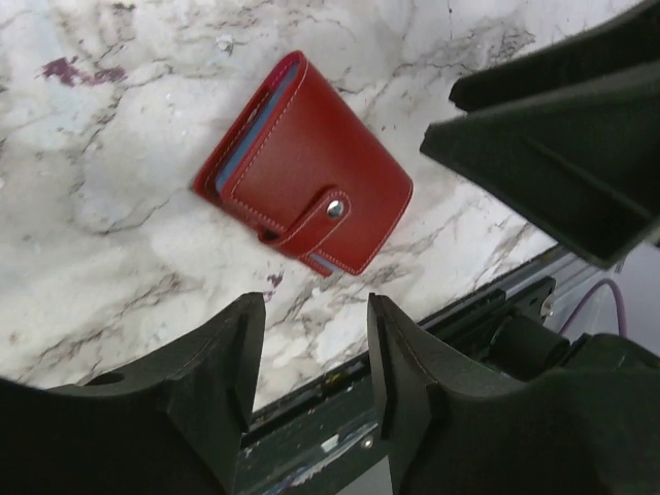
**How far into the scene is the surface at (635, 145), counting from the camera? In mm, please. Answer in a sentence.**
The surface at (635, 145) has a depth from the camera of 129 millimetres.

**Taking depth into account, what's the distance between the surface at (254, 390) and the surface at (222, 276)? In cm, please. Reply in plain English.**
Straight-line distance, the surface at (254, 390) to the surface at (222, 276): 9.2 centimetres.

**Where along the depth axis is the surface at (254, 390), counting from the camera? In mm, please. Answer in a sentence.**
The surface at (254, 390) sits 130 millimetres from the camera.

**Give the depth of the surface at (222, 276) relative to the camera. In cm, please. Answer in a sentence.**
The depth of the surface at (222, 276) is 21.0 centimetres.

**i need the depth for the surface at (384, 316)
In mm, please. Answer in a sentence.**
The surface at (384, 316) lies at roughly 119 millimetres from the camera.

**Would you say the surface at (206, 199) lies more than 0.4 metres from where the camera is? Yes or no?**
no

